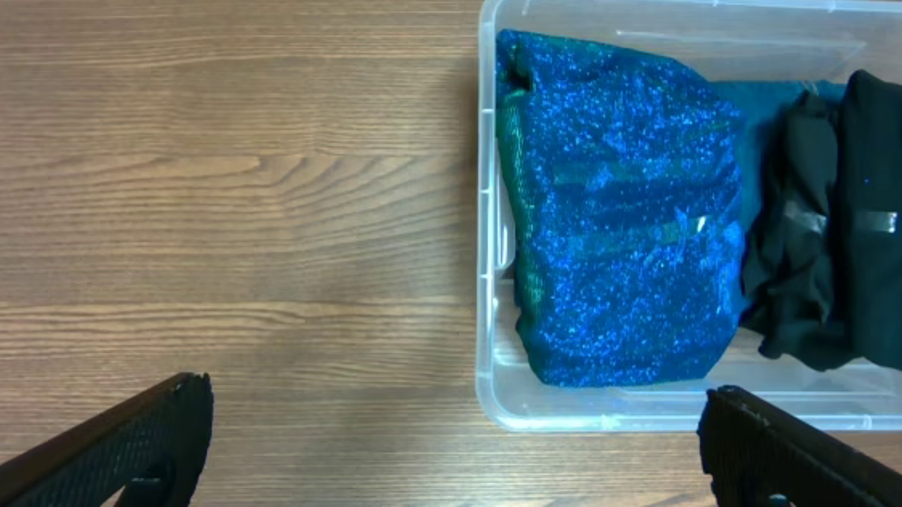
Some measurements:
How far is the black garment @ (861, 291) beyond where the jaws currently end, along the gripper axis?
0.213 metres.

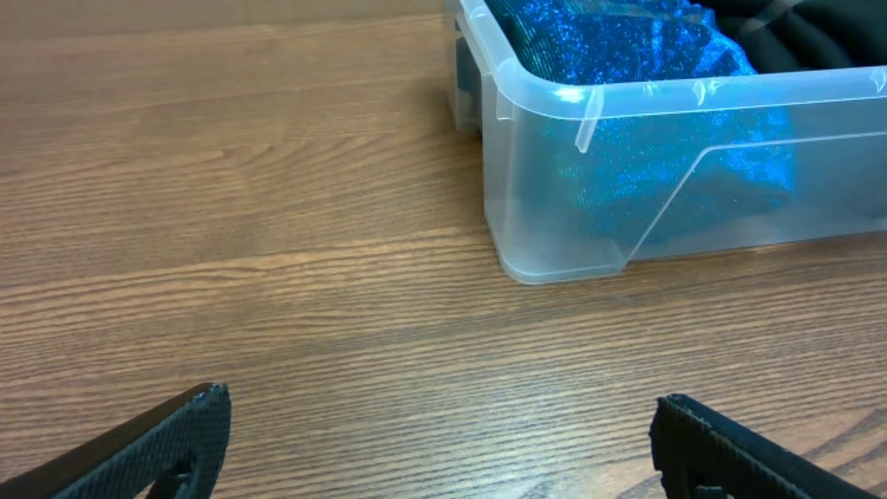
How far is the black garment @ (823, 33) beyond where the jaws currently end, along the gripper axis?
0.229 metres.

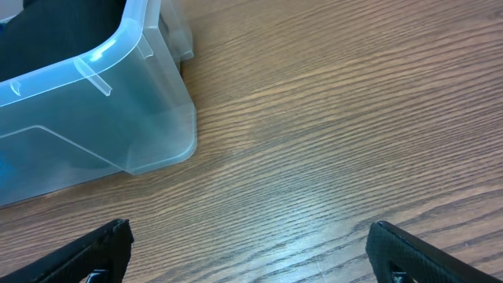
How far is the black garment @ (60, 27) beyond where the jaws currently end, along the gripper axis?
0.181 metres.

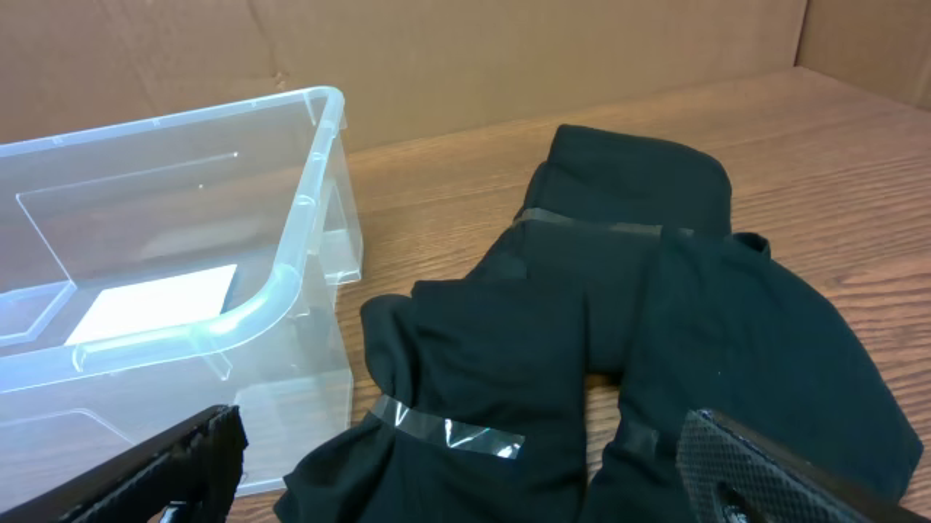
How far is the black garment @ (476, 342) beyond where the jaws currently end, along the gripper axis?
0.146 metres.

